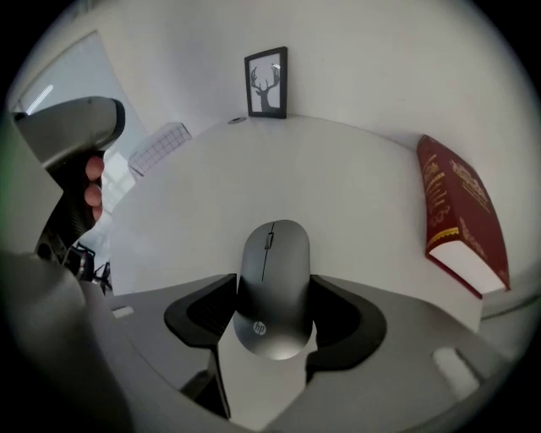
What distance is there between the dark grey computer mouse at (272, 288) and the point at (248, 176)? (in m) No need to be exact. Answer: Around 0.18 metres
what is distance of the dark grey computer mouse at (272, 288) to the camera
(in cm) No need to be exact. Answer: Around 8 centimetres
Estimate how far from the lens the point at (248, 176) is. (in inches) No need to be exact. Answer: Around 8 inches
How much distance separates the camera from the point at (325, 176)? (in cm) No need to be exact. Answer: Around 18 centimetres
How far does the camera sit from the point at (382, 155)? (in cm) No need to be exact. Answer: Around 19 centimetres
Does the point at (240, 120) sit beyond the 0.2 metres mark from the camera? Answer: Yes
